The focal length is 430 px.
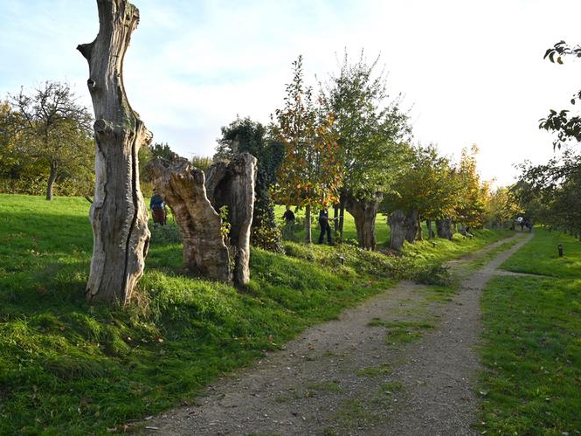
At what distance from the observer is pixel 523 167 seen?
58.4ft

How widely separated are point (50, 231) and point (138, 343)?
11403 mm

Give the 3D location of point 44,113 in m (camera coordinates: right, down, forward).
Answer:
(-17.88, -7.61, 31.05)

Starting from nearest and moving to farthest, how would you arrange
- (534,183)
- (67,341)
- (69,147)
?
(67,341)
(534,183)
(69,147)

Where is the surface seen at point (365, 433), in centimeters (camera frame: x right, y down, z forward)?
(96, 275, 549)

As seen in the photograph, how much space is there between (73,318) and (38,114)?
95.3ft

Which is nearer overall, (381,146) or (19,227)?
(19,227)

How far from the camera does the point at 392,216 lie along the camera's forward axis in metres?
28.9

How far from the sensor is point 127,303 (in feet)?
28.1

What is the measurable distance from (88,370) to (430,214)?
29.8 metres

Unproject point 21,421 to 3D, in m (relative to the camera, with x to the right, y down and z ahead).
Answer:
(-3.25, 2.46, 5.16)

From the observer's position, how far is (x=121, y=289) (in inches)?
335

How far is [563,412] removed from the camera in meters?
6.31

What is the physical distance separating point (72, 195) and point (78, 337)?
3703cm

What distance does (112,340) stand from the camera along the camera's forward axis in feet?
24.7

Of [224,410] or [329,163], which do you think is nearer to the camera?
[224,410]

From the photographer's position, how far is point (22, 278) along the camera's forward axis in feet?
29.5

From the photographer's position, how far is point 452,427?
5.72m

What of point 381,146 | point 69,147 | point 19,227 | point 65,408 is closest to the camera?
point 65,408

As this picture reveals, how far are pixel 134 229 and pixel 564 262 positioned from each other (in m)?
29.7

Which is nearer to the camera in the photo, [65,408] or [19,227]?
[65,408]

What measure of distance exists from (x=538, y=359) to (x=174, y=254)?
10.3 metres

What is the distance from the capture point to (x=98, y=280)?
8.42 metres
